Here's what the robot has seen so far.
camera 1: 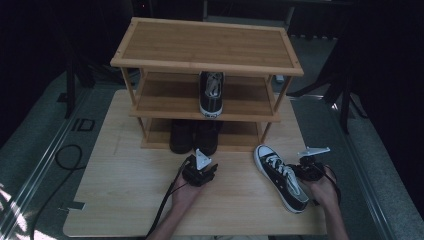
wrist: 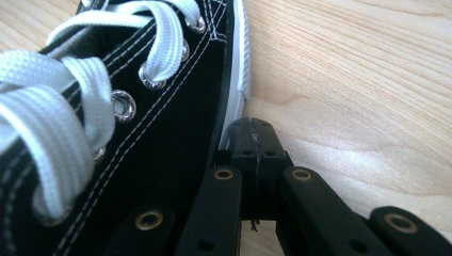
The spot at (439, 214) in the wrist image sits 10.9 cm from the camera.
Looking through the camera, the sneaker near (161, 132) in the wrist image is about 9.1 cm away.
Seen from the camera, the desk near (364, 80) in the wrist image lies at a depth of 13.3 cm.
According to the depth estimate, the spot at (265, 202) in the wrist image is 8.0 cm from the camera.
